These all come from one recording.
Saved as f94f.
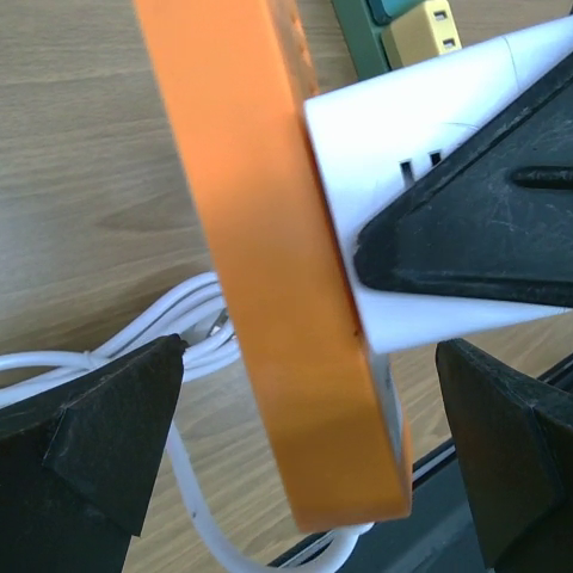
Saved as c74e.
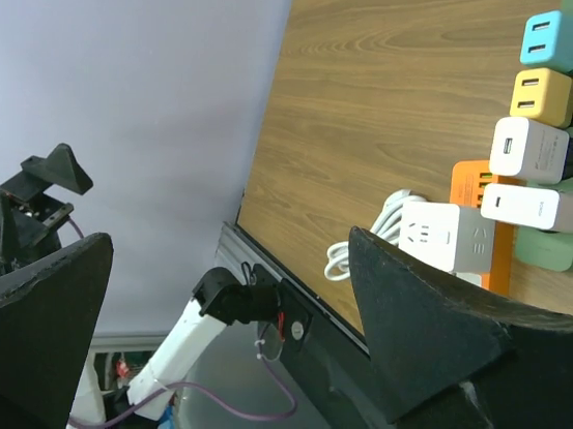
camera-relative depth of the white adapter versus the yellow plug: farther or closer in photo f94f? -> closer
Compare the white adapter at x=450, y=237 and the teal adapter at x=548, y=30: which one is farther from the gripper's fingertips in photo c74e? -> teal adapter
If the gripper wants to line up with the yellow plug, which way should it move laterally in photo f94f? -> right
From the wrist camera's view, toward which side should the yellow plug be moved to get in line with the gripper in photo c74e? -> left
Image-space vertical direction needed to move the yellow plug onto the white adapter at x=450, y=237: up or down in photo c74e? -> down
